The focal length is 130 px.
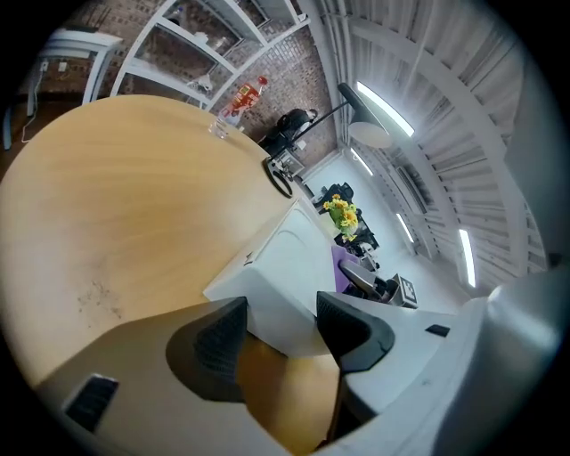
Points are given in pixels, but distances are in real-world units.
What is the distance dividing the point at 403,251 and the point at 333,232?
523.6 centimetres

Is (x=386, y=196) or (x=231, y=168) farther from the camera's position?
(x=386, y=196)

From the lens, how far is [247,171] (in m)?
0.367

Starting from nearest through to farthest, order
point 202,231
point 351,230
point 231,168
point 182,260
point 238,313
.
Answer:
point 238,313
point 182,260
point 202,231
point 231,168
point 351,230

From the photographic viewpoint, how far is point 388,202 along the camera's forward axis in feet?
13.360

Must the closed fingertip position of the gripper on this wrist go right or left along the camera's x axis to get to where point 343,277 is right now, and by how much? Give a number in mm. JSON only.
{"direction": "right", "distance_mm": 103}

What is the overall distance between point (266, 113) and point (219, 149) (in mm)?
2801

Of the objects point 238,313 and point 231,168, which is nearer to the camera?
point 238,313

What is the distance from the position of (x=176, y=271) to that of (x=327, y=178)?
17.747 feet

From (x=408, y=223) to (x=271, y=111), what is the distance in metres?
5.305

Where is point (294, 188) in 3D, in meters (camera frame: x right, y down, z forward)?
(0.053, -0.207, 0.716)

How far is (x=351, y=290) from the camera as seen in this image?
23.0 cm

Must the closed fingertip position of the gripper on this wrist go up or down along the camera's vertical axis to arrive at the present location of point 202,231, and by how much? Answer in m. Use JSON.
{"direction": "up", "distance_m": 0.047}

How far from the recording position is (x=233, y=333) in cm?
7.0

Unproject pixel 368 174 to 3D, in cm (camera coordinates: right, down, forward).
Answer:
(306.5, -191.9, 431.5)

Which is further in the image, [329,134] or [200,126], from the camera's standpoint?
[329,134]

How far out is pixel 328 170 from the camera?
4.851 metres

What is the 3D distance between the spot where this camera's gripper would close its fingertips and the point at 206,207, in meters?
0.166

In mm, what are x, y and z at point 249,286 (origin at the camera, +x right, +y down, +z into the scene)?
(-26, 45, 95)

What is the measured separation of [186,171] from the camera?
187 mm

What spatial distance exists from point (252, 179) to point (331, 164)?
17.494 ft

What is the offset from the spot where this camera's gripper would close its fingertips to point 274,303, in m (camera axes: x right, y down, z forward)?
(-0.016, 0.006, -0.014)

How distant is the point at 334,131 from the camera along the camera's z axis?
13.357 feet

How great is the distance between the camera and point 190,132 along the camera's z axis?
0.251 metres

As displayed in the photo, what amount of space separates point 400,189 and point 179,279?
474.5 cm

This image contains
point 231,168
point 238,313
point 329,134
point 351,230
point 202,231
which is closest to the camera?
point 238,313

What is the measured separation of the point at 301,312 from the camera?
0.097m
